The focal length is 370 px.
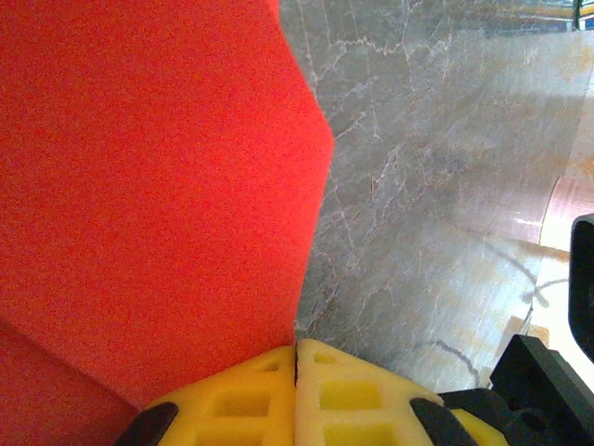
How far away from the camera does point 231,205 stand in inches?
2.65

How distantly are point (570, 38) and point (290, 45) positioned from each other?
1.093ft

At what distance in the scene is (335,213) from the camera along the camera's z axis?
0.097 m

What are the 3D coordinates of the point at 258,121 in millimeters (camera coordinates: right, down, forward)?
(-6, -19, 68)

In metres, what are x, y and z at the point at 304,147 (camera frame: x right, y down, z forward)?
(0.003, -0.017, 0.081)

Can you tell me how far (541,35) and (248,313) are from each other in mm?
253

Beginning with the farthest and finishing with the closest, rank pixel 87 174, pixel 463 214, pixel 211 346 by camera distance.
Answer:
pixel 463 214 > pixel 211 346 > pixel 87 174

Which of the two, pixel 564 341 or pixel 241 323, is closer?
pixel 241 323

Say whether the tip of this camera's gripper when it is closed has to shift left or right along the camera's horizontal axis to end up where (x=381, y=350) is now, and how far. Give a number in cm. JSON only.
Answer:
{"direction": "right", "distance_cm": 3.4}

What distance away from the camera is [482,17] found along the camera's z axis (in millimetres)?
142

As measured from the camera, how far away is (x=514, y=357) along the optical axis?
0.129m

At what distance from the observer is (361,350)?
13.0 centimetres

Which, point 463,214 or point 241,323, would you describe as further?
point 463,214

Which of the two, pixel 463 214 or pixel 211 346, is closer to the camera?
pixel 211 346

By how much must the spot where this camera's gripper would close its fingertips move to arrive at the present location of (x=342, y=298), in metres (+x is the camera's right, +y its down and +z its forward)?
(0.014, -0.012, 0.017)

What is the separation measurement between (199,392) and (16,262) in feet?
0.123

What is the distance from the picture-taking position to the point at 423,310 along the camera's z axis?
0.173 meters

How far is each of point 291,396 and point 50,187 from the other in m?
0.050

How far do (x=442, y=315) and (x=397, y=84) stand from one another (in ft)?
0.458

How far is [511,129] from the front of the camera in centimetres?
21.8

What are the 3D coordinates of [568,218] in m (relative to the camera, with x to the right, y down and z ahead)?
(0.327, -0.006, 0.428)

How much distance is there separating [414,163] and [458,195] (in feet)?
0.190

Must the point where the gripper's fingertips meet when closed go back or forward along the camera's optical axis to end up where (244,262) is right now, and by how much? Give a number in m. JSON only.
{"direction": "back", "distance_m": 0.021}

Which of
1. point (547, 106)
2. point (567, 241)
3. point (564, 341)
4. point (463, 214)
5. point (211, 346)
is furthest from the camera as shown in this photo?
point (564, 341)

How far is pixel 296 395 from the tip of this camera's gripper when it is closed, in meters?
0.029

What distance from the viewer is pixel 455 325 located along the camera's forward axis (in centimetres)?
22.7

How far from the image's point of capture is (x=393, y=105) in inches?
4.17
